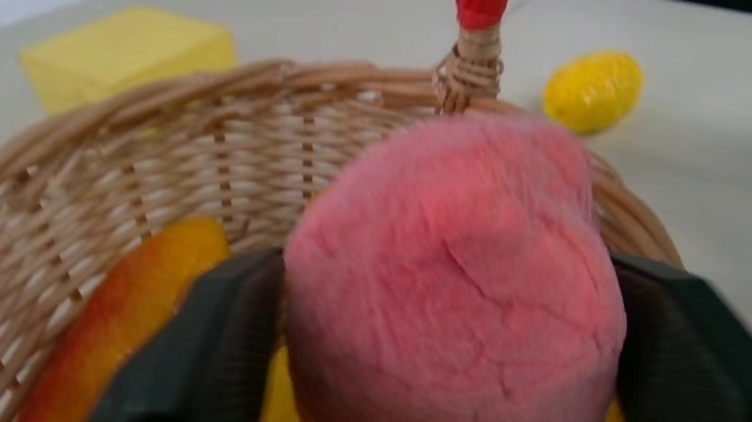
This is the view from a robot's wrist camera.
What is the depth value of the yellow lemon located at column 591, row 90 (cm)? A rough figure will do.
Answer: 35 cm
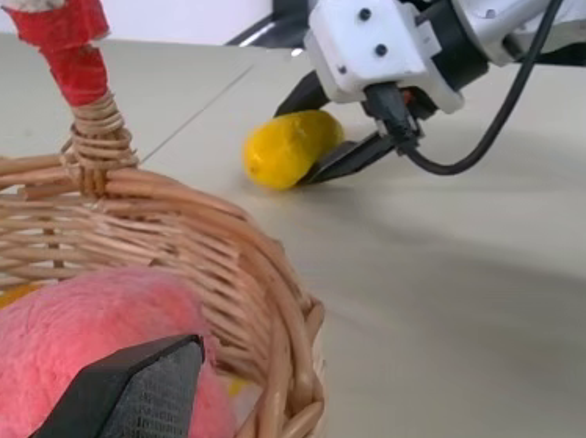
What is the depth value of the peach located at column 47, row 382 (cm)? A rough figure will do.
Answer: 13 cm
